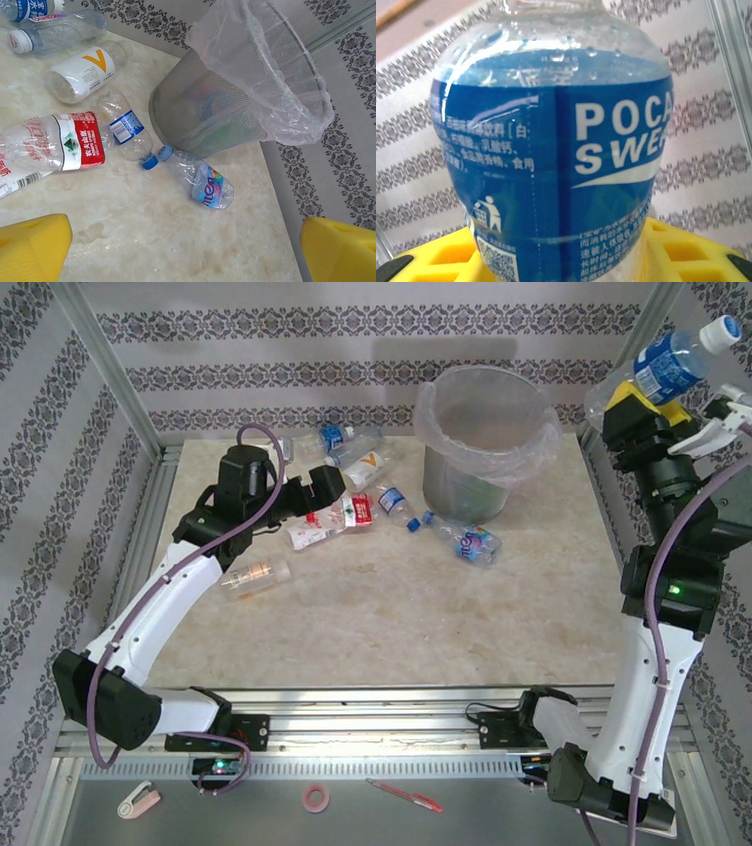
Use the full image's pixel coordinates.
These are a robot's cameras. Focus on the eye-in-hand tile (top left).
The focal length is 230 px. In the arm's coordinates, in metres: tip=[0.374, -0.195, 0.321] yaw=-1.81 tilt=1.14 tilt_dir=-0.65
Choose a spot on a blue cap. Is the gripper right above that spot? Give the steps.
Blue cap: pixel (166, 153)
Where the gripper would land: (28, 259)
Gap right in the image ≈ 0.172 m
Gap up in the image ≈ 0.195 m
Image right, in the arm's axes = (cos(yaw), sin(yaw)) = (cos(-1.81), sin(-1.81)) = (-0.237, -0.972)
Image up, in the arm's axes = (-sin(yaw), cos(yaw)) = (0.972, -0.237)
Move = gap right * image right + gap up * image up = 0.172 * (-0.237, -0.972) + 0.195 * (0.972, -0.237) = (0.149, -0.213) m
New position = tip + move = (0.374, -0.195) + (0.149, -0.213) = (0.523, -0.408) m
Distance to move = sqrt(0.149^2 + (-0.213)^2) = 0.260 m
Lined up (within 0.02 m)? 0.260 >= 0.02, so no
